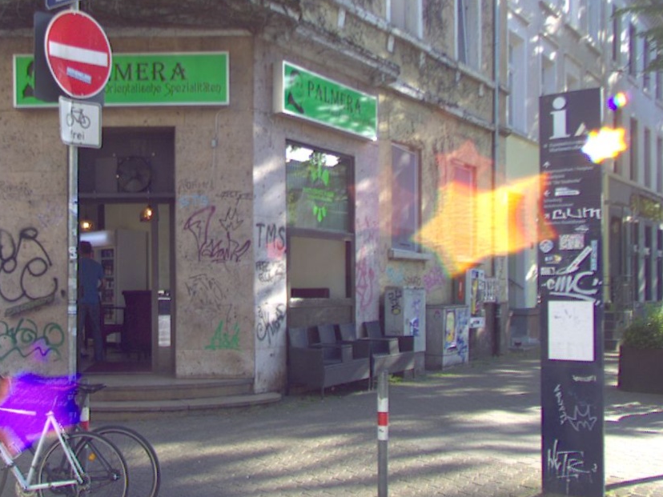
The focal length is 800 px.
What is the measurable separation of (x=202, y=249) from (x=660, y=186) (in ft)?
87.9

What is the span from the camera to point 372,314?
12.0 metres

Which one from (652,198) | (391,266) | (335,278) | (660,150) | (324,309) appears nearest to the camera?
(324,309)

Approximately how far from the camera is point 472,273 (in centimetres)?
1480

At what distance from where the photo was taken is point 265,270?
31.1 ft

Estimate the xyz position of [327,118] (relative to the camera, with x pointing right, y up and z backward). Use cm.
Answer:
(-8, 163, -1063)

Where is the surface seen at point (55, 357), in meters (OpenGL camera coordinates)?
(-3.16, -1.22, -8.83)

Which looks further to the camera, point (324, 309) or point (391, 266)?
point (391, 266)

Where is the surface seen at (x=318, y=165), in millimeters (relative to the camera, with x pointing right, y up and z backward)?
(-215, 1155, -11701)

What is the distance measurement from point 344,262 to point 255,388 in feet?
9.59

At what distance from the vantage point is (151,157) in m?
9.63

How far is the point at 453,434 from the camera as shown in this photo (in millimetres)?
8214

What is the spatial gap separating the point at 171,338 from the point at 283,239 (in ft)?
8.04

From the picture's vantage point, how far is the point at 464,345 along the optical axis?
14.1 meters

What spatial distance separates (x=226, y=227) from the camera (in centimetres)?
931

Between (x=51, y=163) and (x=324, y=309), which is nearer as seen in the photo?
(x=51, y=163)

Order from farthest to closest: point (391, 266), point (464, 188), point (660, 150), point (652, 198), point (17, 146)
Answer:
point (660, 150) → point (652, 198) → point (464, 188) → point (391, 266) → point (17, 146)

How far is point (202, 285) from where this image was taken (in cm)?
920

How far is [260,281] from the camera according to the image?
31.2ft

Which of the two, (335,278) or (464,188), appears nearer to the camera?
(335,278)

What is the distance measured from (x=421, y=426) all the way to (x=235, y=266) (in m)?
2.68

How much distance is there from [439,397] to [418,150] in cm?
491

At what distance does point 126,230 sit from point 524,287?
9.02m
